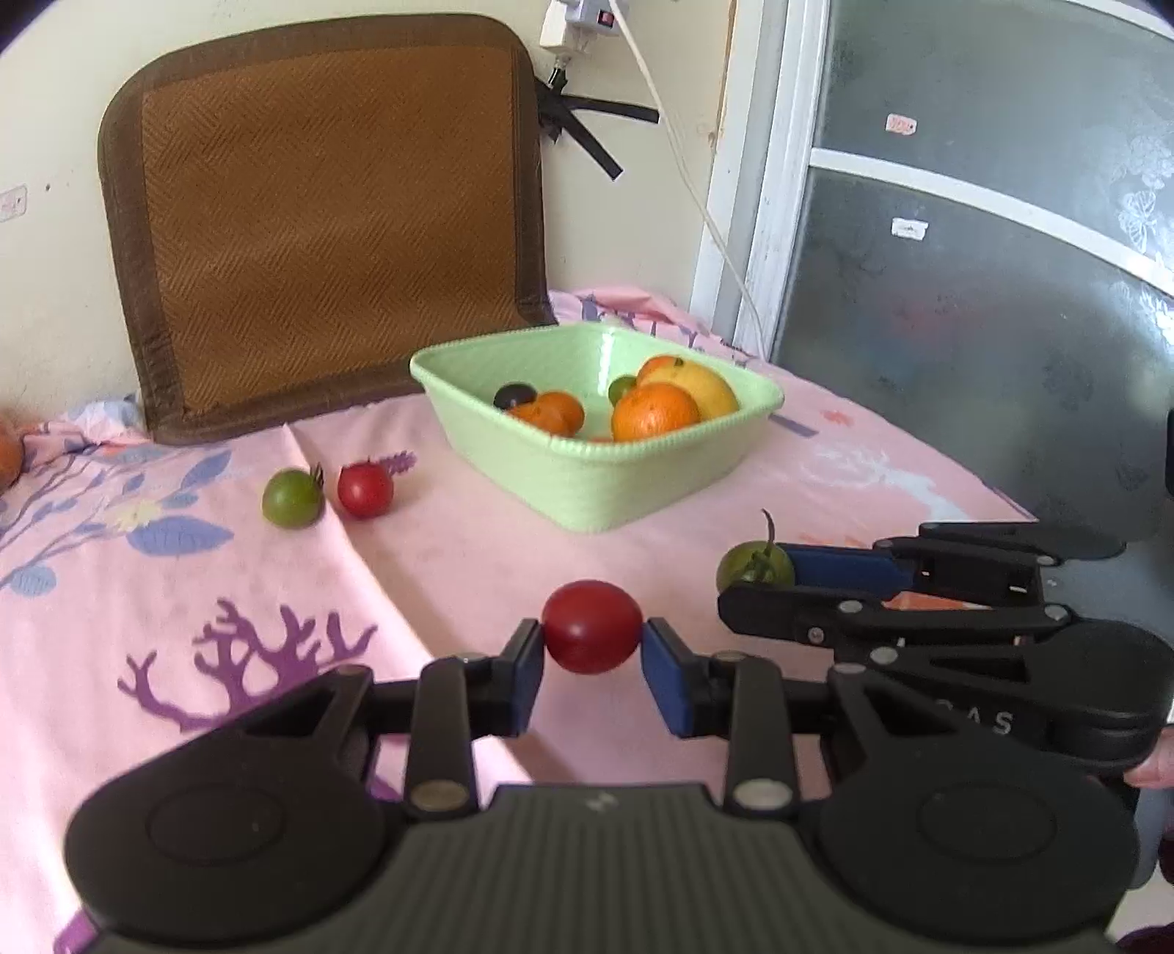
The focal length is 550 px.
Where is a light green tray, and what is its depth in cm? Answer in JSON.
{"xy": [588, 488], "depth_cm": 23.4}
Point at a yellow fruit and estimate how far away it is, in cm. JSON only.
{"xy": [706, 385], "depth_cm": 28.0}
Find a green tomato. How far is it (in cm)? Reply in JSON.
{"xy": [291, 501], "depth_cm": 22.2}
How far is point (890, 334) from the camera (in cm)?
51.2
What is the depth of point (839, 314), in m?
0.553
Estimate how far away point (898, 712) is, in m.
0.080
